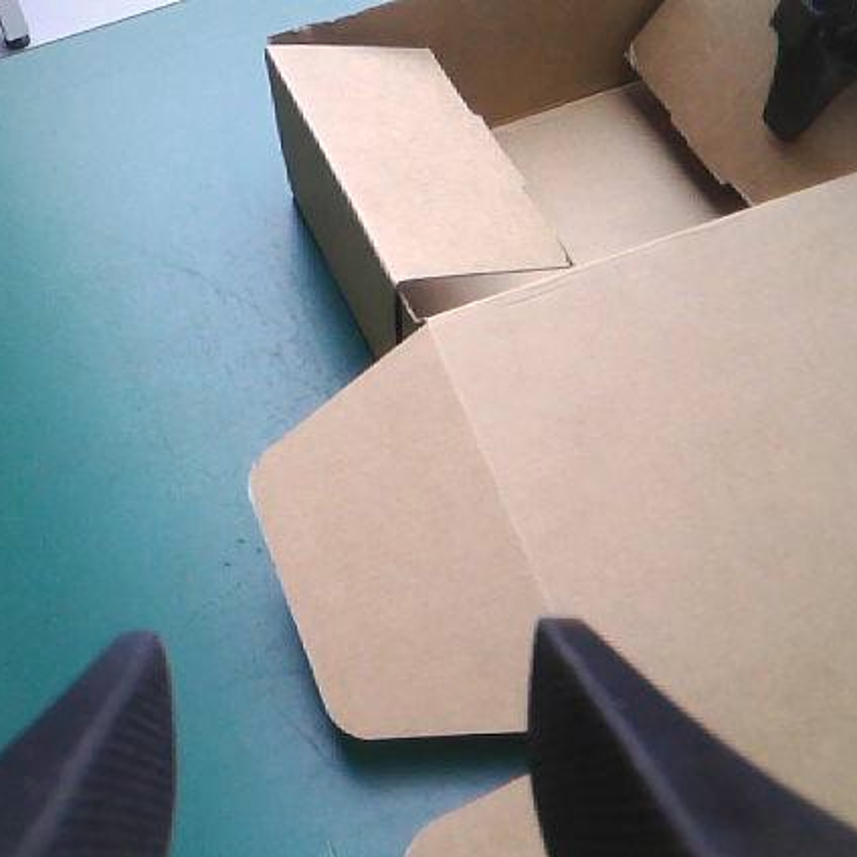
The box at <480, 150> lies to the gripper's right.
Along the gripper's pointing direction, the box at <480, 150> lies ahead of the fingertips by 435 mm.
